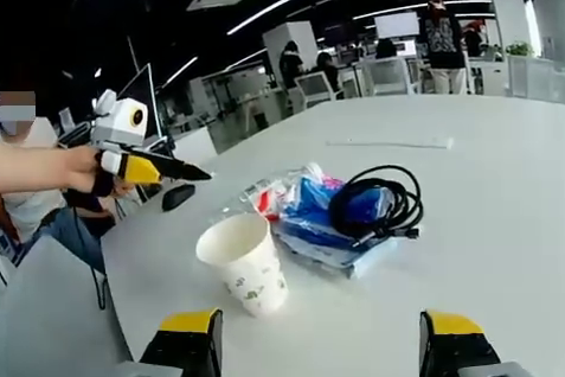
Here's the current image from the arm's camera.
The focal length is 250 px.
> I'm wondering how far the packet near [319, 224] is from the cup near [245, 260]. Use meters. Digits only.
0.128
> How much length does the cup near [245, 260] have? Use meters. Digits only.
0.098
> Is the packet near [319, 224] or the cup near [245, 260] the nearer one?
cup
